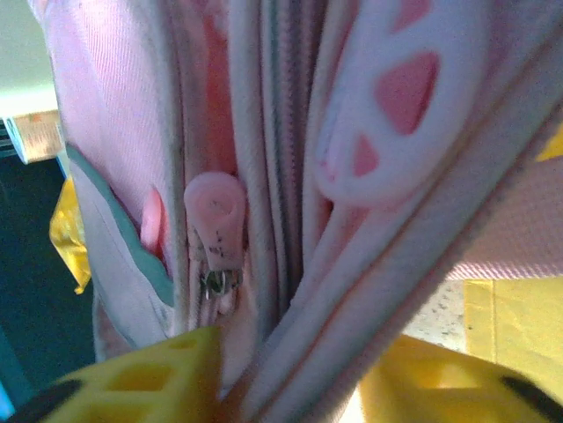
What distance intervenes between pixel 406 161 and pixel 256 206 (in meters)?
0.038

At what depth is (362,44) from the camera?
0.210 ft

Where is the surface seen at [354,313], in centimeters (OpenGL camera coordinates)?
(1.4, -1.9, -6.5)

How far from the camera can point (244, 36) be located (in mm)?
75

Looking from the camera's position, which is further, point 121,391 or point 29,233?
point 29,233

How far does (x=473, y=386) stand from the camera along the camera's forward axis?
0.204 ft

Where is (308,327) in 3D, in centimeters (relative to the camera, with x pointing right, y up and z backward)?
(0.5, -2.3, -7.0)

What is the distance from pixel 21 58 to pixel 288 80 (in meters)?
0.350

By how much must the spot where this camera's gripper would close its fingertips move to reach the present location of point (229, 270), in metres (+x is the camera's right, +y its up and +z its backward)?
(-0.016, 0.019, -0.001)

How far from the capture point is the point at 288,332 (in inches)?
2.86

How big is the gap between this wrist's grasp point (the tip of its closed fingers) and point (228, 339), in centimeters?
2.1

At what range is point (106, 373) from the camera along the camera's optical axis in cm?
6.7

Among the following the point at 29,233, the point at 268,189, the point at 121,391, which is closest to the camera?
the point at 121,391

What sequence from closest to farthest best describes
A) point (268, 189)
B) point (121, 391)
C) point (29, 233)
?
1. point (121, 391)
2. point (268, 189)
3. point (29, 233)

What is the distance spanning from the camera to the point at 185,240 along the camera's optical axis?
106mm

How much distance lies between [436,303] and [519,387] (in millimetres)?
77

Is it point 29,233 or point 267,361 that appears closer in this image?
point 267,361

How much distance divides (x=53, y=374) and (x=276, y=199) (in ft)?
2.406

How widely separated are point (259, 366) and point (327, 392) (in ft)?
0.053

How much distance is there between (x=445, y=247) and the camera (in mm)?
60

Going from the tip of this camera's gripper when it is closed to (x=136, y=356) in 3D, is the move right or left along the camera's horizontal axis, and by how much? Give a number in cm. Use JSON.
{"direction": "left", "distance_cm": 3.3}

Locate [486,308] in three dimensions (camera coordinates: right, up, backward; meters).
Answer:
(0.071, -0.033, -0.120)

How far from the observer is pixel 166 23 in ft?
0.305

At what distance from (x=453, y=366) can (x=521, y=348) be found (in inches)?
2.62

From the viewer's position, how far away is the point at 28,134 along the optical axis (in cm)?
40.5

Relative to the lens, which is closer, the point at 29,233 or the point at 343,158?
the point at 343,158

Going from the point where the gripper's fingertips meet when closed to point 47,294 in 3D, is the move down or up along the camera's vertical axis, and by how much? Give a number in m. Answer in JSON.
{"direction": "down", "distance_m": 0.110}
